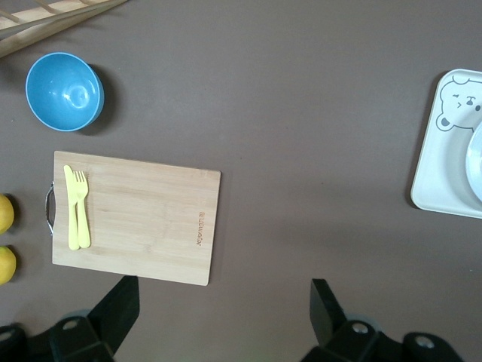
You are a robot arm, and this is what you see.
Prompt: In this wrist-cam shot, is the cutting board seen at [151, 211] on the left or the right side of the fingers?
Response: left

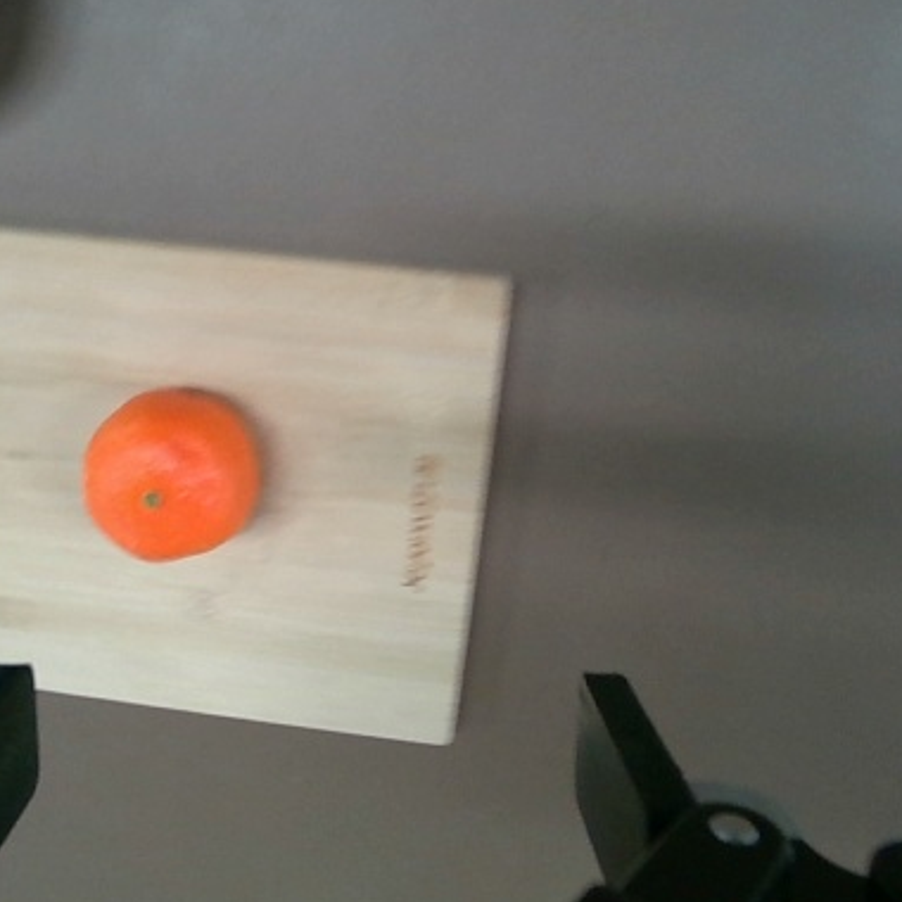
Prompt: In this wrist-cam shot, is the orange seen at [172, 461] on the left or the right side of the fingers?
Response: left

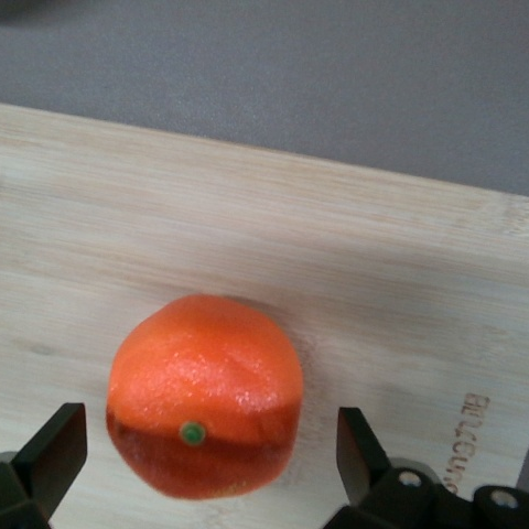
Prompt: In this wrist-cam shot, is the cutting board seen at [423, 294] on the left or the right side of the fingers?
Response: right

